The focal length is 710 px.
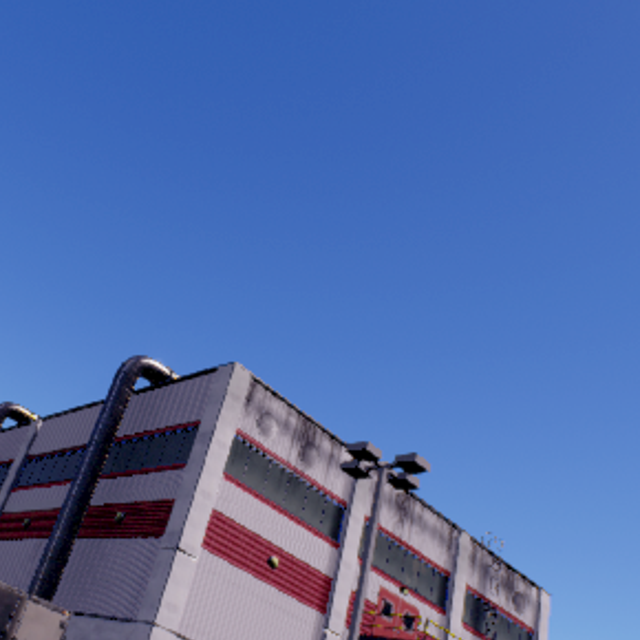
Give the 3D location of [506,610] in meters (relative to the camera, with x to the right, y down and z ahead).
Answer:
(9.07, 15.25, 37.86)

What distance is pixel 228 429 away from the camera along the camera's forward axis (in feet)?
85.3

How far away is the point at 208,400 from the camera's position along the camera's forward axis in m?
26.8

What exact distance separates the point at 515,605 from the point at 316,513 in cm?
1549

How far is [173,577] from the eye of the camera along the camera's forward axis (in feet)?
73.8

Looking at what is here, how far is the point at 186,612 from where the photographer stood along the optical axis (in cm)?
2278

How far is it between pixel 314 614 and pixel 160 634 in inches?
301

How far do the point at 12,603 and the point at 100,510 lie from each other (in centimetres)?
1384

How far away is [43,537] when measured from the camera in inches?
1163

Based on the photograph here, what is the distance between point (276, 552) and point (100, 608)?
22.7ft

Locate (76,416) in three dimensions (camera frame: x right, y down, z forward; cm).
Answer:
(-1268, 525, 3438)

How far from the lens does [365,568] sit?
1791 centimetres

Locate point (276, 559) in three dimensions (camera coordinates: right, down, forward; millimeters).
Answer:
(-1807, 9278, 26292)

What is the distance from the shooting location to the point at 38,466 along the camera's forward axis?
34273 mm

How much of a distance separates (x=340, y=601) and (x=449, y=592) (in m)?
8.10

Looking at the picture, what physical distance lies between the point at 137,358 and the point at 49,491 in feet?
27.2

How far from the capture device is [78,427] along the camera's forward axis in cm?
3349

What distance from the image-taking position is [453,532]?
3597cm
